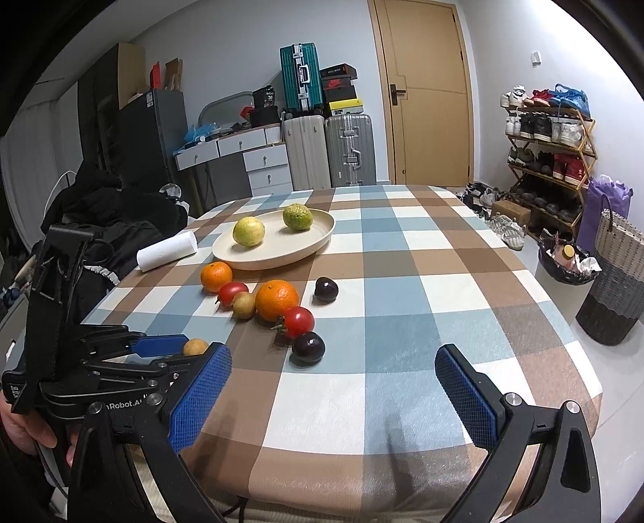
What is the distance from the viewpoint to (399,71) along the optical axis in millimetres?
1615

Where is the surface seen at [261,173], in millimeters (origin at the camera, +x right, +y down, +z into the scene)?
(-561, -830, 1760)

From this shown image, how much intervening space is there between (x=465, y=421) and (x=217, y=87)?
8.910 ft

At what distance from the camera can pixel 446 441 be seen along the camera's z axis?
0.118 metres

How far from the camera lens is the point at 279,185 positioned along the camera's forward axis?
1.821 meters

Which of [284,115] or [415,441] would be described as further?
[284,115]

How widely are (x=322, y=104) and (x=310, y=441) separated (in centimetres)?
200.8

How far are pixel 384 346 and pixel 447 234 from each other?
246 mm

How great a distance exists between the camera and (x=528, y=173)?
42.90 inches

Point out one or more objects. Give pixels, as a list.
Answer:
- woven basket (616,282)
- shoe rack (552,153)

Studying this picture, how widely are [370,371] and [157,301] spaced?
1.011 feet

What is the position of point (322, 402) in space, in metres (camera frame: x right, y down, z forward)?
(-0.008, 0.087, 0.159)

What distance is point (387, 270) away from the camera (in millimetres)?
290

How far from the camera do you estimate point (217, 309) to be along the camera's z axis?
26.3 cm

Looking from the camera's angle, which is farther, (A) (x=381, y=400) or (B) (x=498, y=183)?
(B) (x=498, y=183)

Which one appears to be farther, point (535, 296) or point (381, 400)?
point (535, 296)

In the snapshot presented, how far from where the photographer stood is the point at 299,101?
148.4cm

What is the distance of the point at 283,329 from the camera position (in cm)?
19.3
